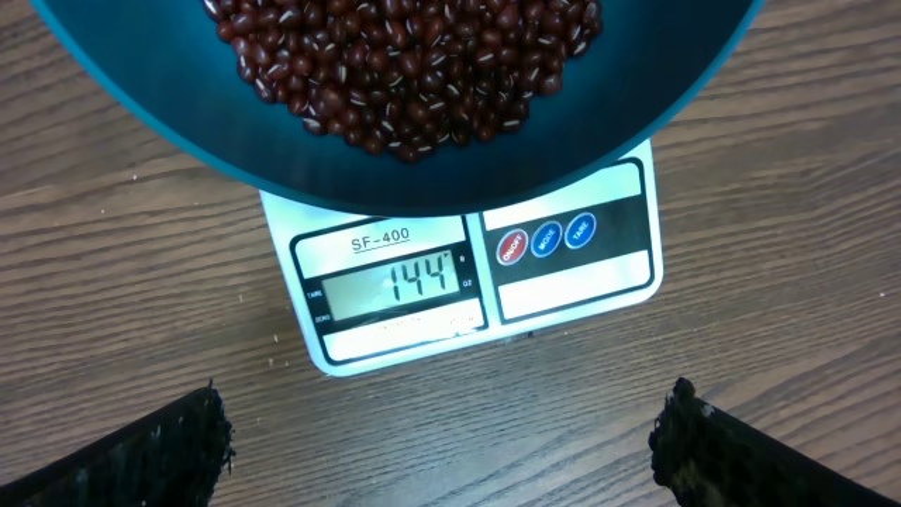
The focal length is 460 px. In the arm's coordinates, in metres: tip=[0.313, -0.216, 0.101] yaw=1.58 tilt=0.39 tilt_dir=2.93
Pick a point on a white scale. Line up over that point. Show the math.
White scale: at (414, 288)
Where the gripper would land: (429, 318)
Error right in the picture ≈ -0.006 m
Error up in the picture ≈ 0.013 m
Picture right, in the arm's axes = (cos(yaw), sin(yaw)) = (cos(1.58), sin(1.58)) = (-0.009, 1.000)
Picture up, in the arm's axes = (-sin(yaw), cos(yaw)) = (-1.000, -0.009)
Move = error right × picture right + error up × picture up = -0.006 × (-0.009, 1.000) + 0.013 × (-1.000, -0.009) = (-0.013, -0.006) m
Goal = tip + move = (0.313, -0.216) + (-0.013, -0.006) = (0.300, -0.222) m
Length of the move = √((-0.013)² + (-0.006)²) = 0.014 m
Lined up to begin with (within 0.02 m)? 0.014 < 0.02, so yes
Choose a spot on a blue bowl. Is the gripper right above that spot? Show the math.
Blue bowl: at (145, 42)
Where the gripper would land: (429, 318)
Error right in the picture ≈ -0.071 m
Error up in the picture ≈ 0.082 m
Picture right, in the arm's axes = (cos(yaw), sin(yaw)) = (cos(1.58), sin(1.58)) = (-0.009, 1.000)
Picture up, in the arm's axes = (-sin(yaw), cos(yaw)) = (-1.000, -0.009)
Move = error right × picture right + error up × picture up = -0.071 × (-0.009, 1.000) + 0.082 × (-1.000, -0.009) = (-0.081, -0.072) m
Goal = tip + move = (0.313, -0.216) + (-0.081, -0.072) = (0.232, -0.288) m
Length of the move = √((-0.081)² + (-0.072)²) = 0.108 m
Lined up (within 0.02 m)? 0.108 ≥ 0.02, so no
